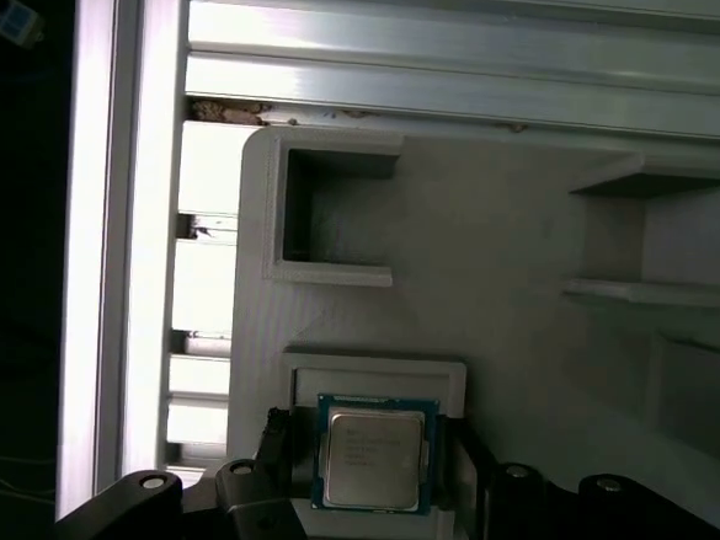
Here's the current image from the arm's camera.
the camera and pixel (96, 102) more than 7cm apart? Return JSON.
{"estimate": true}

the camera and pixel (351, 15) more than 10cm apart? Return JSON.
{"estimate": true}

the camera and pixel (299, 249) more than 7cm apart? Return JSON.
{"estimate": true}

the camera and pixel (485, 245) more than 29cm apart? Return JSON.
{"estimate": false}

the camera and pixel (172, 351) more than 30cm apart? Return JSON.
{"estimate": false}

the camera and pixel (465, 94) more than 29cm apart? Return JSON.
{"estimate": false}

